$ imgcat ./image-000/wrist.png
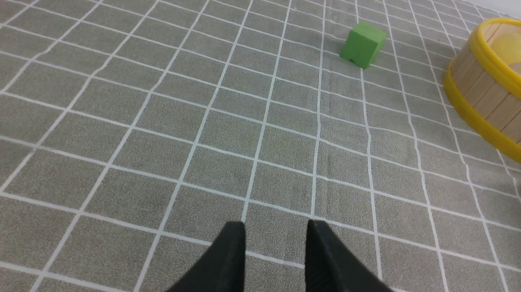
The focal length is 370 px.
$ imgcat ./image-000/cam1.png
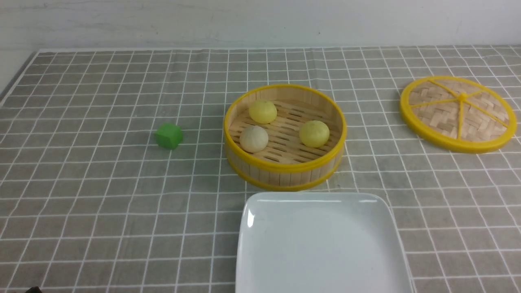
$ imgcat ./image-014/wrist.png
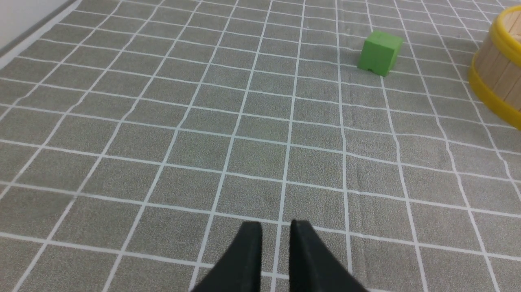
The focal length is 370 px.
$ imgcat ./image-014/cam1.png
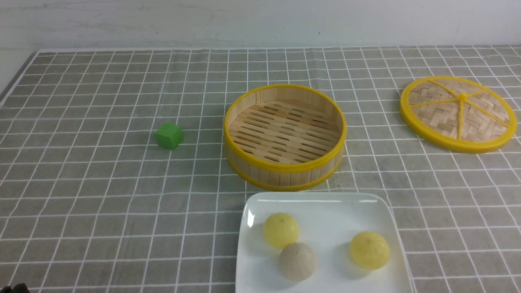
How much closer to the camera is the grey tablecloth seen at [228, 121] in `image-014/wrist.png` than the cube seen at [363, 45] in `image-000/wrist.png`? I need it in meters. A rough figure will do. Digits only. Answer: 0.07
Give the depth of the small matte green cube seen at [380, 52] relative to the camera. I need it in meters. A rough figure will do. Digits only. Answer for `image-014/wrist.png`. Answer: 0.41
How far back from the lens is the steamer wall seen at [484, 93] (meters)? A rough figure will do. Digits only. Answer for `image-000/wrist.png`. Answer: 0.38
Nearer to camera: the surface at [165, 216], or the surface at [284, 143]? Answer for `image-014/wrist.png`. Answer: surface at [165, 216]
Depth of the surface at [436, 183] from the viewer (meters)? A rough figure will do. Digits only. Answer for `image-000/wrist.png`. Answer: 0.31
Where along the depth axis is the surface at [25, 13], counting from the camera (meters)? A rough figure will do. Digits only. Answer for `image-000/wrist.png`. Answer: 0.33
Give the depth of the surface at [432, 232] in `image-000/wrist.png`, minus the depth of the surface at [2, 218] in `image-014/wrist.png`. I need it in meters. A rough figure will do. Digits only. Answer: 0.04
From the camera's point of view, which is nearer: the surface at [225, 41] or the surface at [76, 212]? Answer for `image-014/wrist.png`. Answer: surface at [76, 212]
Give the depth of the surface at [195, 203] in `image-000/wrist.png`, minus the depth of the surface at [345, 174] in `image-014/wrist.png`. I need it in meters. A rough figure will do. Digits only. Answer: -0.06
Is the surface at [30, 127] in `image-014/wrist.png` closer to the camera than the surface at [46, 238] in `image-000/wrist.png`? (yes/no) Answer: No
